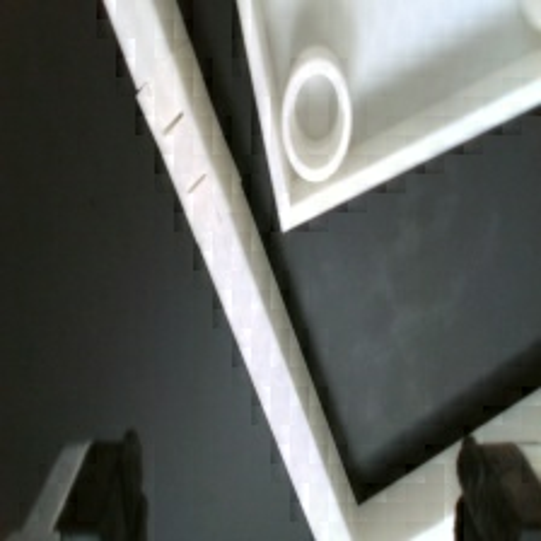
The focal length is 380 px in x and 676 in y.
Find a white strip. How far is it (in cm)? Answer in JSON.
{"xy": [230, 266], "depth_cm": 20.0}
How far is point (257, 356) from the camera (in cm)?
21.1
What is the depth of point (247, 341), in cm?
21.0
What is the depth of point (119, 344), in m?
0.252
